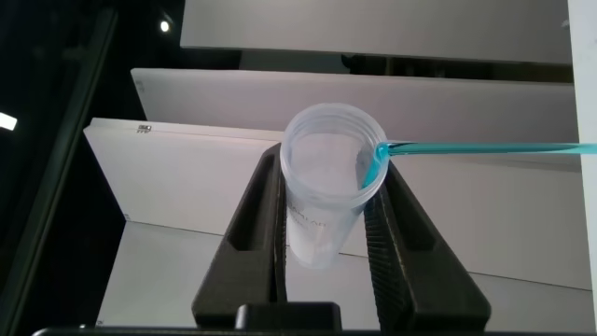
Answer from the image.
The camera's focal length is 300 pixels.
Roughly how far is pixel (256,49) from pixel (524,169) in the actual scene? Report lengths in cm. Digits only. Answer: 116.9
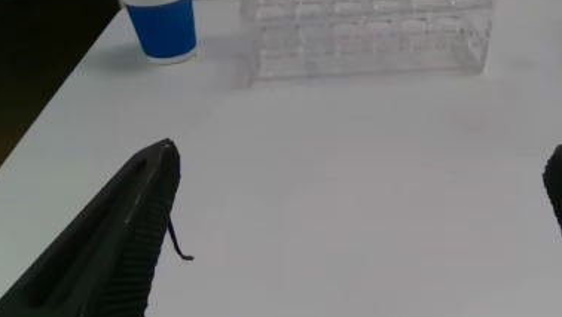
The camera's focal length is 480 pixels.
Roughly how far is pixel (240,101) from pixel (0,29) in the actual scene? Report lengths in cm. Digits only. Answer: 266.6
